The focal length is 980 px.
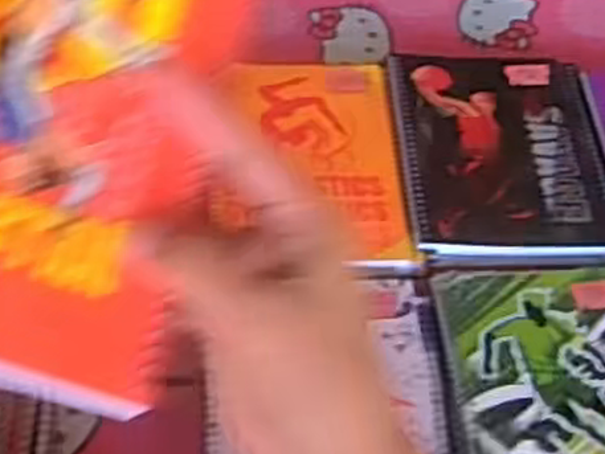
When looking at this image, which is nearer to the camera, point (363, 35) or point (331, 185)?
point (331, 185)

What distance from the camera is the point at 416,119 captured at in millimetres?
823

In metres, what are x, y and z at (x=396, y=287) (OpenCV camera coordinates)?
(0.069, 0.044, 0.727)

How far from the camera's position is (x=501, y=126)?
82.8cm

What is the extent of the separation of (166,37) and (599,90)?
0.593 m

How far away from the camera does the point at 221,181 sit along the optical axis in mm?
359

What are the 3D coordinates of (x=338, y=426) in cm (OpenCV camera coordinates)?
(1.2, 6.7, 33.5)

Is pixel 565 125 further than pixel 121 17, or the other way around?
pixel 565 125

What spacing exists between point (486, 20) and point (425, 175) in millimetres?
243

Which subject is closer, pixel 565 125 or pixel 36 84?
pixel 36 84

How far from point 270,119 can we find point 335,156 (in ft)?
0.213

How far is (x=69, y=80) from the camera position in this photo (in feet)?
1.166

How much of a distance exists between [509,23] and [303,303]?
68.2cm

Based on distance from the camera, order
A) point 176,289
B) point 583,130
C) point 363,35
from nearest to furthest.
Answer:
point 176,289 < point 583,130 < point 363,35

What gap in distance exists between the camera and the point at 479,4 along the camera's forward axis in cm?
96.4

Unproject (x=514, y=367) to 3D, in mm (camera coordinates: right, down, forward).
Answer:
(148, 98, 702)

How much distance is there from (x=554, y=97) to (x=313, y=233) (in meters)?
0.564

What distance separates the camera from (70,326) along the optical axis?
1.118 ft

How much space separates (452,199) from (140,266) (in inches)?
18.30

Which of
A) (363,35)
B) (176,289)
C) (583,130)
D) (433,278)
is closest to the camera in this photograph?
(176,289)

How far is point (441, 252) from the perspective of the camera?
75.3 centimetres

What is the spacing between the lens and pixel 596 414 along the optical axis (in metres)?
0.686

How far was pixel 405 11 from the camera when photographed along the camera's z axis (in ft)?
3.106
